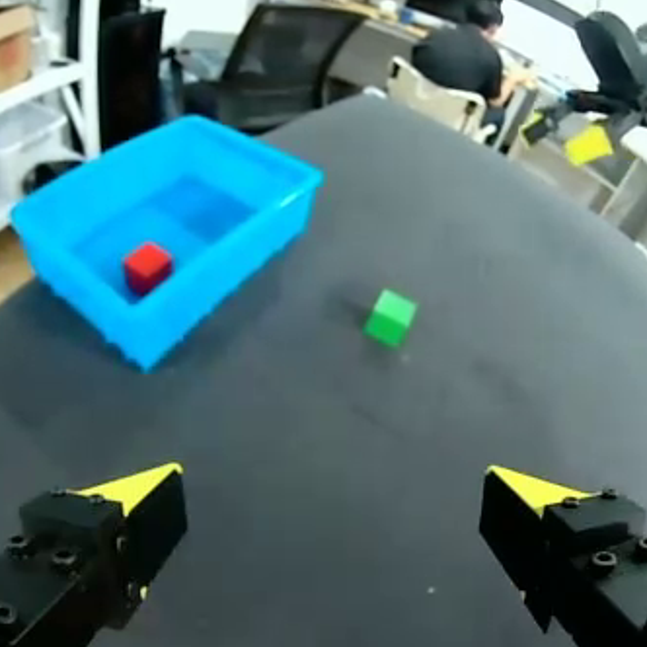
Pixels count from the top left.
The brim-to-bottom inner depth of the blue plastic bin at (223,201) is 68 mm.
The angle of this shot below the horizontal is 49°.
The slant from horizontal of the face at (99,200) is 85°.
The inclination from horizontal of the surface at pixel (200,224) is 1°.
